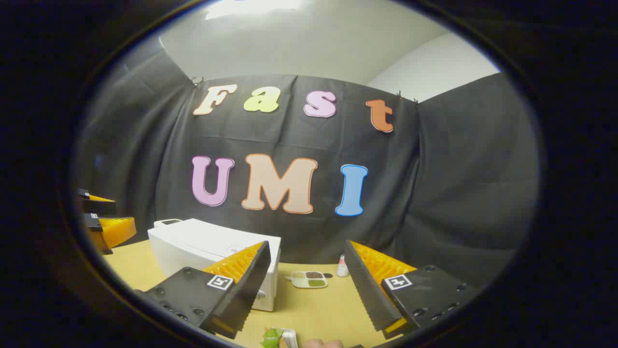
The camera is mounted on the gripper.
**Question:** What's the distance to pixel x=235, y=151 from the camera position? Measure in meters. Round it.
**Answer:** 0.79

**Question:** So how far away from us is the microwave near x=203, y=249 in this picture? Measure in meters. Round it.
**Answer:** 0.32

**Question:** Is pixel x=439, y=154 out past 2 m from the camera? Return a boolean.
**Answer:** false

**Question:** Next: pixel x=355, y=237 or pixel x=273, y=68, which is closer to the camera?
**Answer:** pixel x=355, y=237

**Question:** I need the actual distance from pixel x=277, y=177 to the microwave near x=203, y=249, not the on-screen one. Measure in meters. Round it.
**Answer:** 0.55

**Question:** Depth-wise, which is further back, pixel x=264, y=66 or pixel x=223, y=98?
**Answer:** pixel x=264, y=66

**Question:** Does pixel x=277, y=177 fall at a range of less than 0.4 m from the camera? Return a boolean.
**Answer:** false

